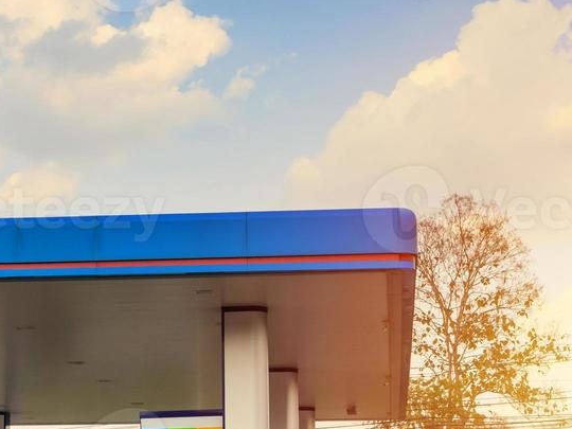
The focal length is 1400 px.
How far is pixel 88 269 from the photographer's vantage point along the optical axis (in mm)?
21277

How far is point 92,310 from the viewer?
25.2m

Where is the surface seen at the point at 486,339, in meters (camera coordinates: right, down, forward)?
(6.88, 4.31, 48.63)

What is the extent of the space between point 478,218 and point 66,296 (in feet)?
89.4

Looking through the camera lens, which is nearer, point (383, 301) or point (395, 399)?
point (383, 301)

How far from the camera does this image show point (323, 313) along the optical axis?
25.4 m

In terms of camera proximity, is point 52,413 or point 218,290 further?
point 52,413

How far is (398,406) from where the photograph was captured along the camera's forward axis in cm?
4127

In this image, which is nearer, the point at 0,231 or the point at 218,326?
the point at 0,231

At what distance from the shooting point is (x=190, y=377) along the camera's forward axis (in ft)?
119

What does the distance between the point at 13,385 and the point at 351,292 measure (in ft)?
52.3

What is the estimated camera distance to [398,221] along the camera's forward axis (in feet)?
68.1

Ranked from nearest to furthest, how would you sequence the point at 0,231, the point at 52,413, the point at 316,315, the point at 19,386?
the point at 0,231, the point at 316,315, the point at 19,386, the point at 52,413

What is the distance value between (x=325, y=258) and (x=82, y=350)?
11.0 metres

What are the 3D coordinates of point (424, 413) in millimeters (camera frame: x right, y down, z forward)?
(4770, 6911, 48821)

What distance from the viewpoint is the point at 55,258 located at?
69.5ft

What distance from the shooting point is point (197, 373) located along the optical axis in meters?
35.3

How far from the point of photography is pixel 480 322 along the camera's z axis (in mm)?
48599

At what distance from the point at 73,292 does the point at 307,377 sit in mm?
13071

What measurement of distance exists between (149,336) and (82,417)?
1949cm

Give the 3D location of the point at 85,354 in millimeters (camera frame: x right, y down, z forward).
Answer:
(-4508, 3147, 31236)

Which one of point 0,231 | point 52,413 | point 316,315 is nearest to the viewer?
point 0,231

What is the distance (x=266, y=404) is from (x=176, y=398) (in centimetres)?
1875
